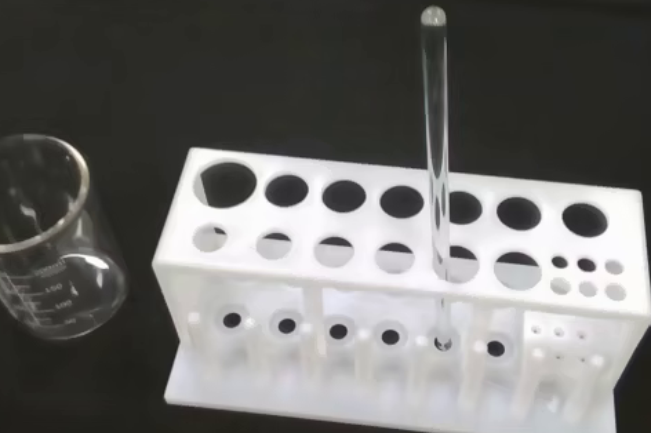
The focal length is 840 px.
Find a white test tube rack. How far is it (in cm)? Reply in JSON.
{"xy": [286, 353], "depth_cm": 44.7}
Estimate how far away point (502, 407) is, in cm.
43.0
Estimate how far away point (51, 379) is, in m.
0.441
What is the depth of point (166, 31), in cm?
60.2
